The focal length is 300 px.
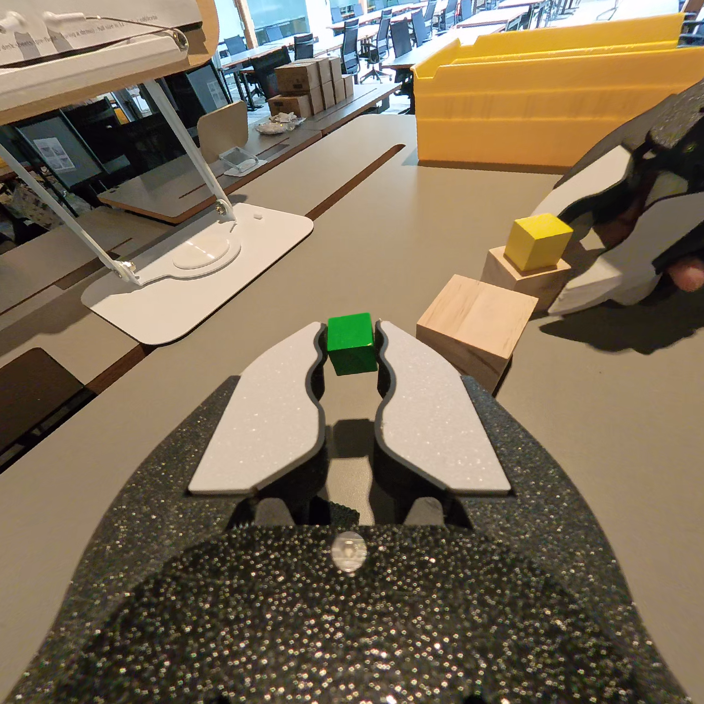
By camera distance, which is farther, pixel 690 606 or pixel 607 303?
pixel 607 303

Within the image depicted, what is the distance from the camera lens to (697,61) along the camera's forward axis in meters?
0.27

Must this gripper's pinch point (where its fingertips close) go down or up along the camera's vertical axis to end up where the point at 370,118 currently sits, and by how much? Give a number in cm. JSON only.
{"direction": "up", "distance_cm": 46.5}

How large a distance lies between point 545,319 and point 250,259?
0.28 metres

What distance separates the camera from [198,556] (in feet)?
0.16

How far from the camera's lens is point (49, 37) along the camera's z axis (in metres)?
0.22

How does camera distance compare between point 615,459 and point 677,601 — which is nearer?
point 677,601

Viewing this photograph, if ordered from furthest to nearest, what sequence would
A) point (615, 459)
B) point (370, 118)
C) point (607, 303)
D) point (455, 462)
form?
point (370, 118), point (607, 303), point (615, 459), point (455, 462)

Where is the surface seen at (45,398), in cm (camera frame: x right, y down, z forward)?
(-24.0, 3.6, 23.1)

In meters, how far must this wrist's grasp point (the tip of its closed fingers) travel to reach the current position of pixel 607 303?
0.21

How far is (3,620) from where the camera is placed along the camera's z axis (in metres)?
0.14

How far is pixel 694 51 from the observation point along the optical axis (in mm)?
263

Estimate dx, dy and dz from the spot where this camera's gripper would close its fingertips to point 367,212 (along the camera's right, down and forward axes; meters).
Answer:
(0.019, -0.160, 0.215)

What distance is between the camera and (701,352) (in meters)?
0.19

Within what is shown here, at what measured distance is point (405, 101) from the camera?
11.376ft

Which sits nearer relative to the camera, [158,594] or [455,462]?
[158,594]

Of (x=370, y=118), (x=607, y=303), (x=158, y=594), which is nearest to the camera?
(x=158, y=594)

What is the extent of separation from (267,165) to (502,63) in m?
1.69

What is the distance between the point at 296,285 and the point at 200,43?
10.33 inches

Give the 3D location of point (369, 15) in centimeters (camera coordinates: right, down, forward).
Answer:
(29.8, -563.6, 494.8)

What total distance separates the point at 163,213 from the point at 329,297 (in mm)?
1585

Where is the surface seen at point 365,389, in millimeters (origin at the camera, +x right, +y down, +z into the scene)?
(9, 26, 203)

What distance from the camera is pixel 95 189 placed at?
1770mm

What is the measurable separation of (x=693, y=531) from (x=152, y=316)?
0.39 metres

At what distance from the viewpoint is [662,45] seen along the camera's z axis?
381 millimetres

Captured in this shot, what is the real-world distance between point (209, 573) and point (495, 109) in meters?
0.49

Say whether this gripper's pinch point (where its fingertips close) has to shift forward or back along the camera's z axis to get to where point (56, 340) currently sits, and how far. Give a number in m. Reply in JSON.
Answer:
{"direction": "forward", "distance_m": 0.130}
